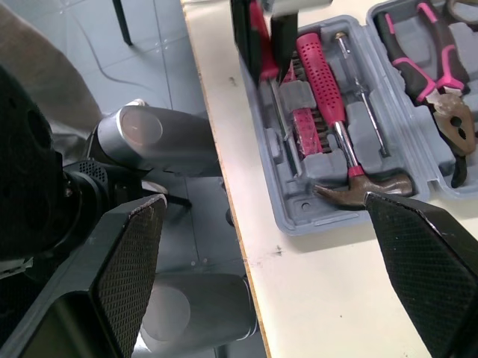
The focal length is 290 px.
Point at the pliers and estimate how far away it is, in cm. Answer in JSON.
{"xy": [442, 93], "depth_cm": 25.3}
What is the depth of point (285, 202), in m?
0.252
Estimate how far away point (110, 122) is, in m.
0.388
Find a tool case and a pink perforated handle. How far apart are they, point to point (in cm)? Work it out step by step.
Tool case: pixel (420, 154), depth ≈ 23.5 cm
Pink perforated handle: pixel (326, 91), depth ≈ 26.8 cm
Offset across the image ≈ 9.1 cm
Depth offset = 26.8 − 23.5 = 3.3 cm
Total distance = √(offset across the image² + depth offset²) = √(9.1² + 3.3²) = 9.7 cm
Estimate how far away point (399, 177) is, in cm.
23.4
